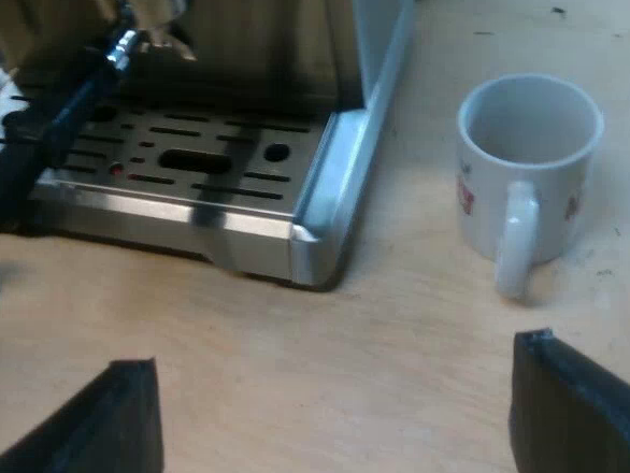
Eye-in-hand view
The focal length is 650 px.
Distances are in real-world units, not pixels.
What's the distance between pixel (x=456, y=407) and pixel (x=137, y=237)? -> approx. 0.245m
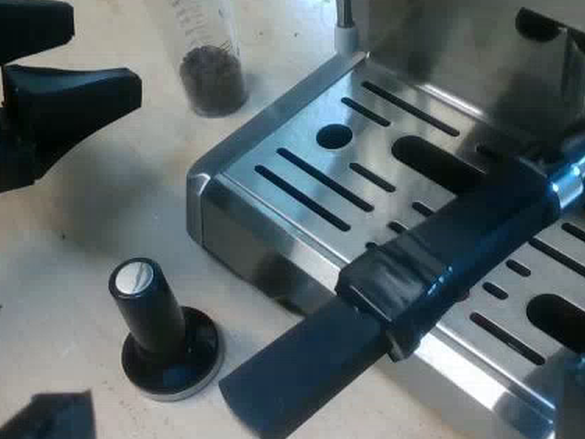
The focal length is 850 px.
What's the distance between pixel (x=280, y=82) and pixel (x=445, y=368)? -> approx. 0.269m
